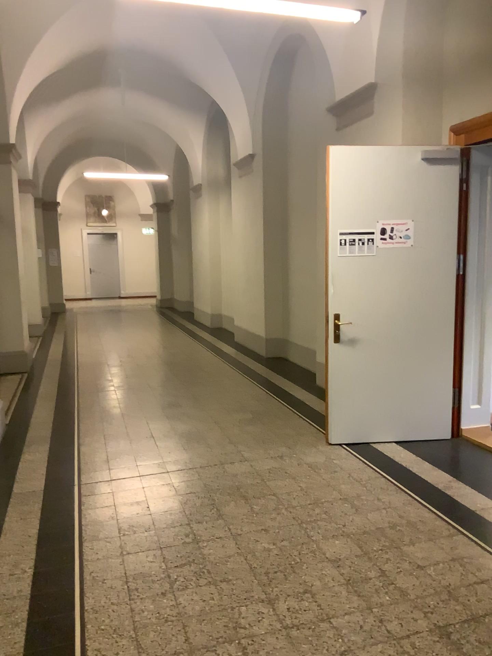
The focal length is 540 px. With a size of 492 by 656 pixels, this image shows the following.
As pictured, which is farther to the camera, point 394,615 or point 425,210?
point 425,210

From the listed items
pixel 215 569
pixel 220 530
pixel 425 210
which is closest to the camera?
pixel 215 569

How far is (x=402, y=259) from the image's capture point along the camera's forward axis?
4289mm

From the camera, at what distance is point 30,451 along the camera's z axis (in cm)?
430

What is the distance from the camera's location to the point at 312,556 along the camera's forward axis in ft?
9.18

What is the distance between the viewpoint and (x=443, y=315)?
4387 mm

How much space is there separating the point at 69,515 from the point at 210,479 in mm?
960

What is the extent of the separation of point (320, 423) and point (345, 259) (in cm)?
154

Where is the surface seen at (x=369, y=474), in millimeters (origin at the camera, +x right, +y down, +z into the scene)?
(866, 1070, 3797)

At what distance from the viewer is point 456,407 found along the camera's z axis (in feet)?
14.8

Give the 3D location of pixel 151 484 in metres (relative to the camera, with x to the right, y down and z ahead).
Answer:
(-0.64, 1.11, 3.69)

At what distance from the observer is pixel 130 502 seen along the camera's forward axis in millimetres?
3428

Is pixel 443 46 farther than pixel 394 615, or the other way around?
pixel 443 46

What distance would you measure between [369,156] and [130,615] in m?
3.43

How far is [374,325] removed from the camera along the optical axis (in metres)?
4.34

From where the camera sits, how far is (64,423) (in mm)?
4973

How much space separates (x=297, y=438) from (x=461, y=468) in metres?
1.32

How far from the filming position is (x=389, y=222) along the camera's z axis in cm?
424

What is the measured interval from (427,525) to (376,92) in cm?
364

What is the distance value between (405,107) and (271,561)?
12.2 ft

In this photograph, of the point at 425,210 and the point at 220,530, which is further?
the point at 425,210

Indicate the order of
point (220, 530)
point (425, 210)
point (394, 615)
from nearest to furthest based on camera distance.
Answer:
point (394, 615), point (220, 530), point (425, 210)

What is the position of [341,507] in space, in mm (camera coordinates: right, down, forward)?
(584, 1136, 3312)
